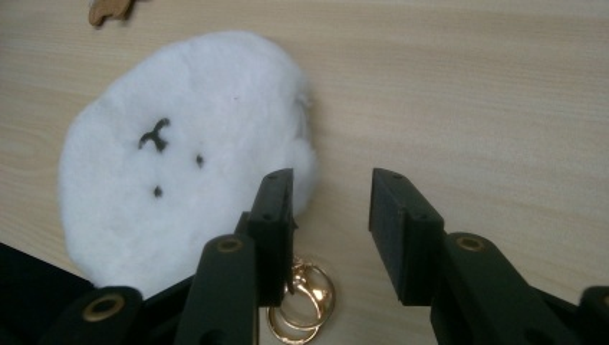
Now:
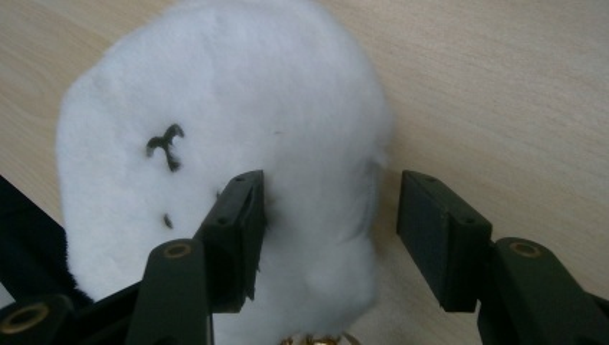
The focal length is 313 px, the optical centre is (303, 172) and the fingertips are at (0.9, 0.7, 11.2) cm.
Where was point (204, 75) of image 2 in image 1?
[183, 77]
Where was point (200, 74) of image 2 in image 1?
[180, 77]
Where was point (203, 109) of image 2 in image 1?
[183, 99]
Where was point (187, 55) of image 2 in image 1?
[170, 68]
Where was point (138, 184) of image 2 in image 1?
[132, 168]
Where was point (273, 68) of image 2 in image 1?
[228, 61]
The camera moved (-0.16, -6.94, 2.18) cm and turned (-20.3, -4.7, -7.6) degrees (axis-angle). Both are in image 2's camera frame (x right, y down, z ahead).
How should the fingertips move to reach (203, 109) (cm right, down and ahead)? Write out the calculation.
In image 1: (183, 99)
Lens distortion: small
Without the rotation = (183, 99) rotated by (20.3, 4.7, 7.6) degrees = (214, -47)
Disparity in y = -47 − 109 = -156 px
Pixels from centre = -47 − 172 = -219 px
Depth = (focal length × move down − pixels from centre × move ahead) / disparity = (313 × (-6.94) − (-219) × 2.18) / (-156) = (-2172.22 − (-477.42)) / (-156) = -1694.8 / (-156) = 10.9 cm
Right of the camera = (x − centre x) × depth / focal length = (203 − 303) × 10.9 / 313 = -3.5 cm
Down from the camera = (y − centre y) × depth / focal length = (109 − 172) × 10.9 / 313 = -2.2 cm
From the fingertips = (right, down, depth) − fingertips = (-3.5, -2.2, 10.9) − (0.9, 0.7, 11.2) = (-4.4, -2.9, -0.3) cm
Between the fingers? no
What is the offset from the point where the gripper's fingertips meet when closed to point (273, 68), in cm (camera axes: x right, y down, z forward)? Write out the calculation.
In image 1: (228, 61)
Lens distortion: small
Without the rotation = (228, 61) rotated by (20.3, 4.7, 7.6) degrees = (268, -96)
Disparity in y = -96 − 68 = -164 px
Pixels from centre = -96 − 172 = -268 px
Depth = (focal length × move down − pixels from centre × move ahead) / disparity = (313 × (-6.94) − (-268) × 2.18) / (-164) = (-2172.22 − (-584.24)) / (-164) = -1587.98 / (-164) = 9.7 cm
Right of the camera = (x − centre x) × depth / focal length = (273 − 303) × 9.7 / 313 = -0.9 cm
Down from the camera = (y − centre y) × depth / focal length = (68 − 172) × 9.7 / 313 = -3.2 cm
From the fingertips = (right, down, depth) − fingertips = (-0.9, -3.2, 9.7) − (0.9, 0.7, 11.2) = (-1.8, -3.9, -1.5) cm
Between the fingers? no
